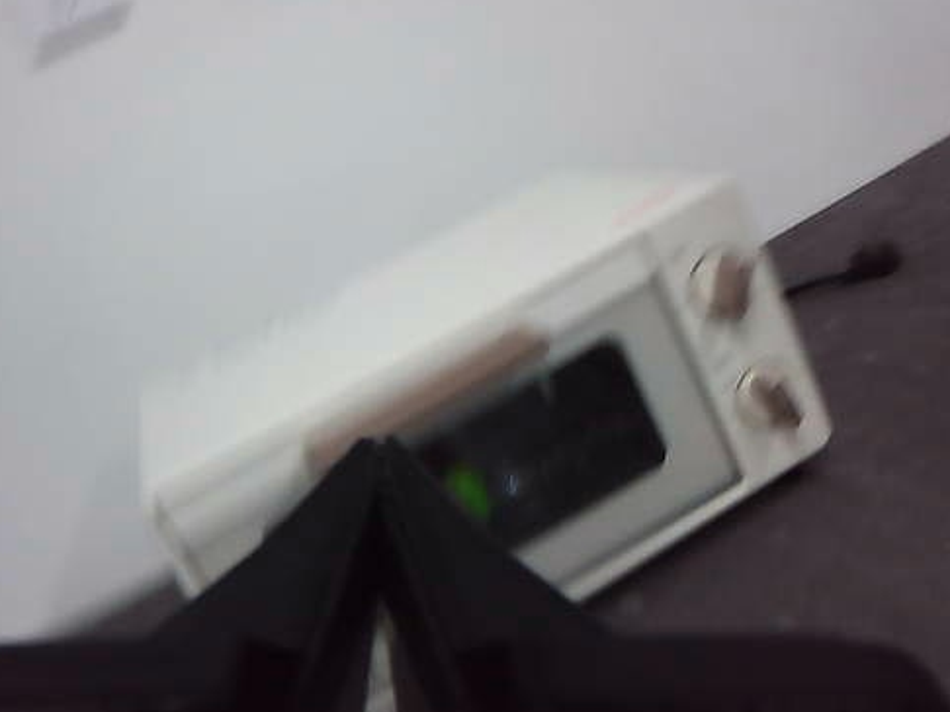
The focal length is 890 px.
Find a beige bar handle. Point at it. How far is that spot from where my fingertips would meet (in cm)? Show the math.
Where the fingertips would meet: pixel (384, 502), depth ~ 12.3 cm
Beige bar handle: pixel (411, 403), depth ~ 42.9 cm
Forward = object depth - fingertip depth = 42.9 - 12.3 = 30.6 cm
Right of the fingertips ~ 1.6 cm
Down from the fingertips ~ 2.6 cm
Distance = sqrt(forward**2 + right**2 + down**2) = sqrt(30.6**2 + 1.6**2 + 2.6**2) = 30.8 cm
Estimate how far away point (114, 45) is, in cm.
73.1
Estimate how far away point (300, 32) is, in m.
0.77
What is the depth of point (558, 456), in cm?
49.4
